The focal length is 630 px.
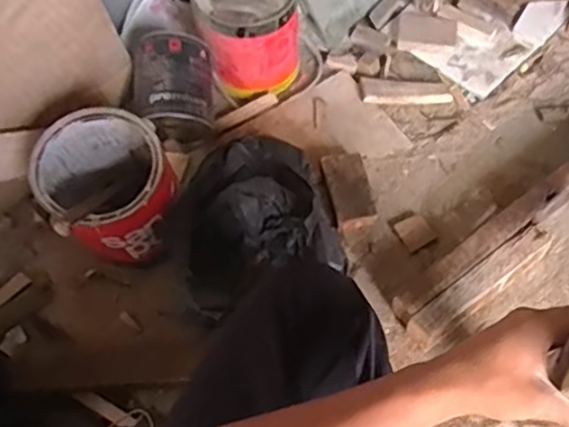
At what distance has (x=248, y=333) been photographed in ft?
1.716

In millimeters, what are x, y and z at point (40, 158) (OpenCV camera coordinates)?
(-282, -59, 808)

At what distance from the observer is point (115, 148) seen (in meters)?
0.898

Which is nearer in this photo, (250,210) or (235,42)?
(250,210)

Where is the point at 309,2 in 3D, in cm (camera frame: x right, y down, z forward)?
(4.6, -33.1, 107.0)

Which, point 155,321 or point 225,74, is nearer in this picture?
point 155,321

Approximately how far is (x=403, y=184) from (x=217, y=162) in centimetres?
27.4

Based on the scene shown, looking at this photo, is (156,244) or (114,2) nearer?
(156,244)

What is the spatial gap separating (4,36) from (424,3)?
2.126ft

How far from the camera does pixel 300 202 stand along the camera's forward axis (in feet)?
2.977

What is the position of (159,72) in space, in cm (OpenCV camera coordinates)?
(-16.7, -19.0, 95.1)

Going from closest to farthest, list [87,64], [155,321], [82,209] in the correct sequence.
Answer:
[82,209] < [155,321] < [87,64]

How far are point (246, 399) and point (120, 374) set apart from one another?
34.3 centimetres

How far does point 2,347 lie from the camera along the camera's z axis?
876mm

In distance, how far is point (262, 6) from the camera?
947 mm

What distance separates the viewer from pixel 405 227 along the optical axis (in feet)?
2.972

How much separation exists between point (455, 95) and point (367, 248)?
31.6cm

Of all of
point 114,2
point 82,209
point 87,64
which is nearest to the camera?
point 82,209

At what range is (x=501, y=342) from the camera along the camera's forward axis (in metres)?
0.434

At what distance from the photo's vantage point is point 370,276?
2.885 ft

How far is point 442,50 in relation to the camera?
3.545ft

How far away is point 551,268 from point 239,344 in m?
0.534

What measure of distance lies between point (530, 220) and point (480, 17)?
0.431 meters
